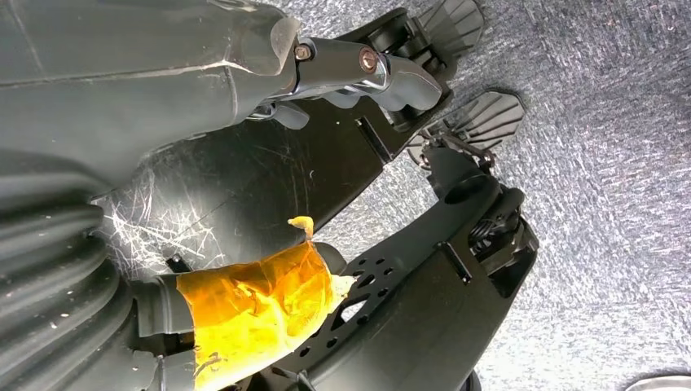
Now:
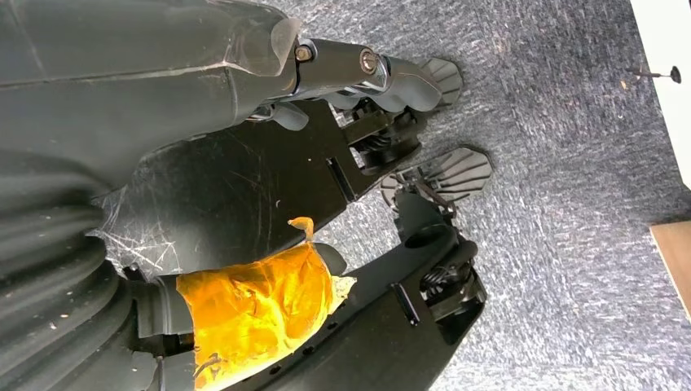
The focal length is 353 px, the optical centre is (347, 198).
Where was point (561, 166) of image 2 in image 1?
[602, 96]
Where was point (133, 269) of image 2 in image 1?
[176, 260]
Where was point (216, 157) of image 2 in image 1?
[240, 133]
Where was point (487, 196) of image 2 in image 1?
[521, 140]
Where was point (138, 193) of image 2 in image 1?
[167, 182]
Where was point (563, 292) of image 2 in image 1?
[611, 229]
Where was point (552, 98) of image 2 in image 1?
[588, 20]
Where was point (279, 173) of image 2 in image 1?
[308, 141]
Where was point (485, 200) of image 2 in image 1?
[518, 145]
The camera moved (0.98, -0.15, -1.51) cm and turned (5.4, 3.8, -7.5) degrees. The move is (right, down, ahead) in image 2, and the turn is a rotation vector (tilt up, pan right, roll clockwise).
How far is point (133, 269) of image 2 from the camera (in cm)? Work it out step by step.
Same point in image 1: (176, 260)
Lens distortion: small
With the camera's turn undone = (176, 260) rotated by (-5.4, -3.8, 7.5) degrees = (133, 272)
Parallax in y = 272 − 269 = 3 px, too small to triangulate
Depth ≈ 20.3 cm
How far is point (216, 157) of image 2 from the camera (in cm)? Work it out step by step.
Same point in image 1: (240, 133)
Lens distortion: small
With the camera's turn undone = (240, 133) rotated by (-5.4, -3.8, 7.5) degrees = (223, 151)
Parallax in x = 223 − 216 = 7 px, too small to triangulate
Depth ≈ 21.3 cm
